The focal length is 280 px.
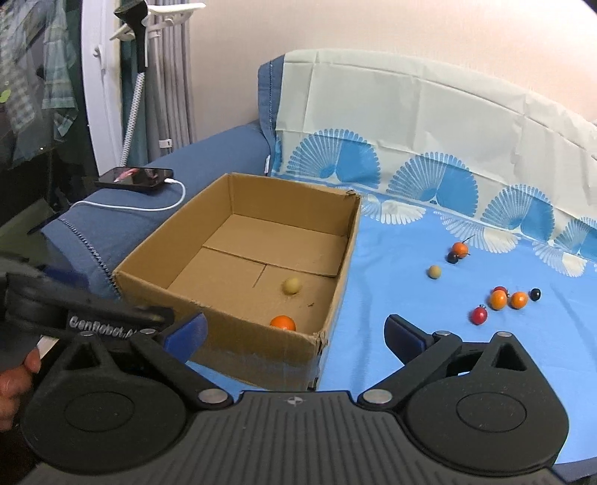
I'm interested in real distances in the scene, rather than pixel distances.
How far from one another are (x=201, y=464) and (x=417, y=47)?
0.985m

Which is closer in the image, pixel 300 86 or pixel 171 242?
pixel 171 242

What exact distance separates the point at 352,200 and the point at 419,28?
2.178ft

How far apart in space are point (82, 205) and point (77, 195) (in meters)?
1.354

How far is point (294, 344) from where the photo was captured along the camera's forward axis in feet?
0.875

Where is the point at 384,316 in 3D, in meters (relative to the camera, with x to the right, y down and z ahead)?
(0.147, 0.111, 0.442)

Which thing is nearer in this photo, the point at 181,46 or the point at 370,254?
the point at 370,254

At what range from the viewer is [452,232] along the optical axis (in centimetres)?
64.6

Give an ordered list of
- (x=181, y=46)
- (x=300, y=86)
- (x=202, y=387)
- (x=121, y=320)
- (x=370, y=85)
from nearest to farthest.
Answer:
(x=202, y=387) → (x=121, y=320) → (x=370, y=85) → (x=300, y=86) → (x=181, y=46)

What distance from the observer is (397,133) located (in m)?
0.681

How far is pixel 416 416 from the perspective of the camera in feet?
0.157

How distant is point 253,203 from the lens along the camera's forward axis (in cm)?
59.5

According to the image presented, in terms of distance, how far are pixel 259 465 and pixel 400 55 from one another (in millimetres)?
862

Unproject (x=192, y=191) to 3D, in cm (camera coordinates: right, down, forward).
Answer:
(-19.8, -11.3, 50.0)

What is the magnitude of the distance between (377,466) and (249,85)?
44.40 inches

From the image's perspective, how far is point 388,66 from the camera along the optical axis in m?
0.615

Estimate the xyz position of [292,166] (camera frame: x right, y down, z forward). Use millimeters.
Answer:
(-10, -247, 806)

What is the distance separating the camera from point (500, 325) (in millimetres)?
408

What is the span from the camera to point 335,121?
0.722 m

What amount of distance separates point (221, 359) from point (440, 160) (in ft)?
2.332

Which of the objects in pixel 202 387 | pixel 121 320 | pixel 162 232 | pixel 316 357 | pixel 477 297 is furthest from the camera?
pixel 477 297

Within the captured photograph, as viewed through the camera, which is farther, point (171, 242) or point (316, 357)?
point (171, 242)

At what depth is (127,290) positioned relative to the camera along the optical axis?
1.040 feet
